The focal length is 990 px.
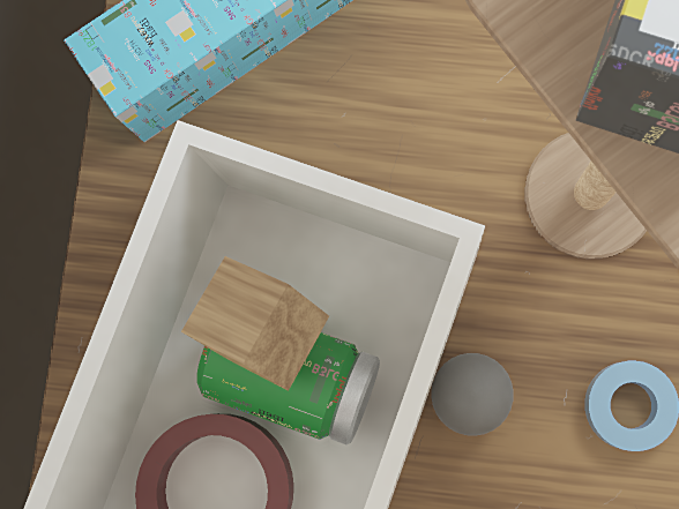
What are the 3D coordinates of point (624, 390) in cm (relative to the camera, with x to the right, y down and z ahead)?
(19.9, 9.6, 68.4)

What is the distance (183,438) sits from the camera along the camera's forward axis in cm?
68.2

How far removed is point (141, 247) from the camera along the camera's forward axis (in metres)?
0.608

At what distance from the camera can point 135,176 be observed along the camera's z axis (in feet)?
2.429

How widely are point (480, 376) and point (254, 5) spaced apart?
29.3 cm

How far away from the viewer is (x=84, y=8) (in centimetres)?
112.5

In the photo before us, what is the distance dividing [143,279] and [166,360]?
0.112 metres

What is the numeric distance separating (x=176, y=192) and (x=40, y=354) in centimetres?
55.1

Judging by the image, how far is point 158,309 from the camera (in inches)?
26.42

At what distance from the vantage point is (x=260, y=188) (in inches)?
27.09

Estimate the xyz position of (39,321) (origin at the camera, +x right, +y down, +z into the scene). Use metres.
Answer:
(-0.323, 0.072, 1.091)

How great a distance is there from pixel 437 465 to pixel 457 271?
6.74 inches

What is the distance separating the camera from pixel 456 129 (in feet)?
2.369

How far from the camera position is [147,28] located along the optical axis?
68.2cm

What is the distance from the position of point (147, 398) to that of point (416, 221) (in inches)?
9.84

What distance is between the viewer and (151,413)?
71.1 centimetres

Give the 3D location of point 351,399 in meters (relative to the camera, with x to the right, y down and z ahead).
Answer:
(0.008, 0.093, 0.634)
